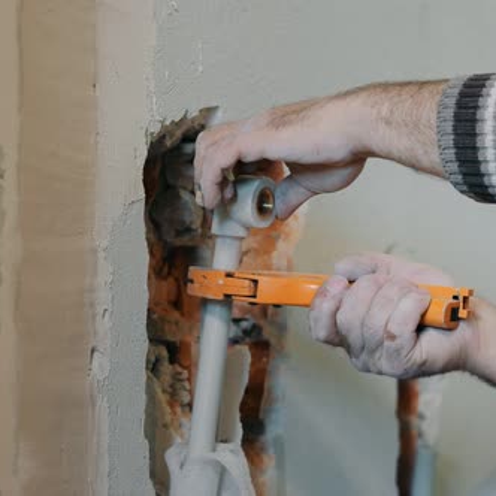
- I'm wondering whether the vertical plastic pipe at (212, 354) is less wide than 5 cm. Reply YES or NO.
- YES
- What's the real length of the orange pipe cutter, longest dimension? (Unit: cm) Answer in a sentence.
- My estimate is 21.6 cm.
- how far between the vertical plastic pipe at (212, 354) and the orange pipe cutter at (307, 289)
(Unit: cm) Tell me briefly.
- Around 10.7 cm, point to point.
